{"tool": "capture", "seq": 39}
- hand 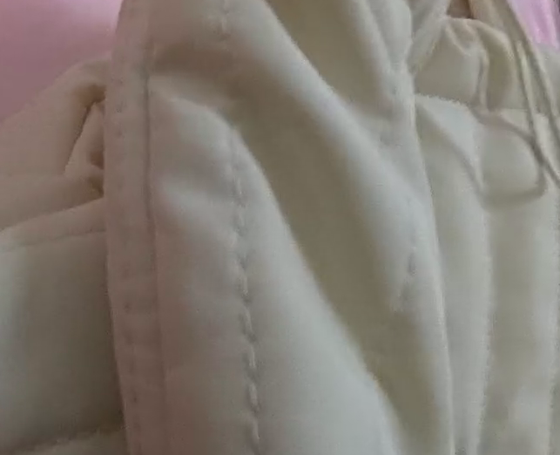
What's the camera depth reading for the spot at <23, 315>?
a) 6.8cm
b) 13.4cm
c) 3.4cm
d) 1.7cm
a) 6.8cm
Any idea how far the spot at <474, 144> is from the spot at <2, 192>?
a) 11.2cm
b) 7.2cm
a) 11.2cm
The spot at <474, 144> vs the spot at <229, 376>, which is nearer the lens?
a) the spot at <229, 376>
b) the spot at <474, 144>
a) the spot at <229, 376>
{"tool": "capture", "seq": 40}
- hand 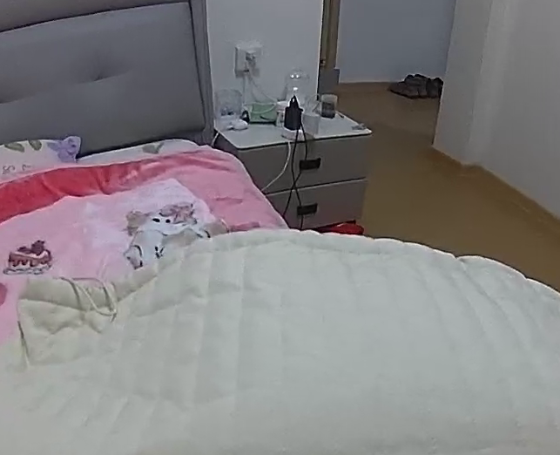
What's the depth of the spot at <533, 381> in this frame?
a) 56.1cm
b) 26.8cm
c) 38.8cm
b) 26.8cm
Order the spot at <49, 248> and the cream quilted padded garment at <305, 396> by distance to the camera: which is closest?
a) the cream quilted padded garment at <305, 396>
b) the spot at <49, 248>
a) the cream quilted padded garment at <305, 396>
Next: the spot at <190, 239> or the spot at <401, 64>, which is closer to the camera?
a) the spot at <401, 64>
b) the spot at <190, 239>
b) the spot at <190, 239>
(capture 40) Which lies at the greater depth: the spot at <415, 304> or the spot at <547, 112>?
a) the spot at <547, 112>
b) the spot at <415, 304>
a) the spot at <547, 112>
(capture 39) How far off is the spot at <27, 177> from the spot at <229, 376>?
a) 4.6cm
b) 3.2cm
a) 4.6cm
